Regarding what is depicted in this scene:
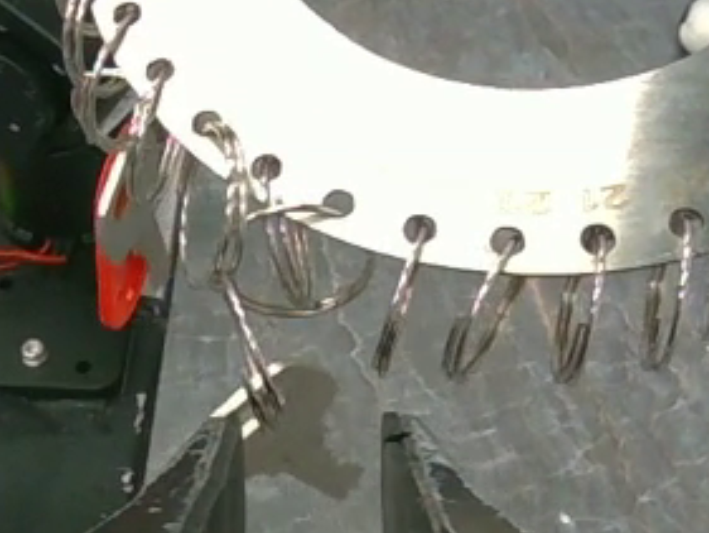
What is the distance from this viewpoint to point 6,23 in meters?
0.36

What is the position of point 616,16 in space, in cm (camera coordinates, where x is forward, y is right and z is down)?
(59.8, 14.1, -13.4)

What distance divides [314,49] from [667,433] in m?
0.33

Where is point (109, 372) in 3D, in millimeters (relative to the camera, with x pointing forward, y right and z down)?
(430, -97, 42)

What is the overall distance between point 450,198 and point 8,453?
31.9cm

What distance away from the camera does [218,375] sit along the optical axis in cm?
44.3

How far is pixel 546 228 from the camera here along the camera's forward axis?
0.14 meters

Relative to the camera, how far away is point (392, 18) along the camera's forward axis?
23.24 inches

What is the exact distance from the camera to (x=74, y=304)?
450 mm

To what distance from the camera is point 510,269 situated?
13.7 cm

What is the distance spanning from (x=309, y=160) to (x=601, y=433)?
31.8 centimetres

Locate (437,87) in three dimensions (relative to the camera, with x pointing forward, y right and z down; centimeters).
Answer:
(14.7, 1.1, -2.4)

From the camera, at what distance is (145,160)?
15.6cm

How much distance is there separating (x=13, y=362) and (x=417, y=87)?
32.4 cm

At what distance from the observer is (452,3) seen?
0.60 m

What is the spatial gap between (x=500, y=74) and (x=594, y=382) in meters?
0.19

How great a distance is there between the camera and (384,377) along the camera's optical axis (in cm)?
44.5
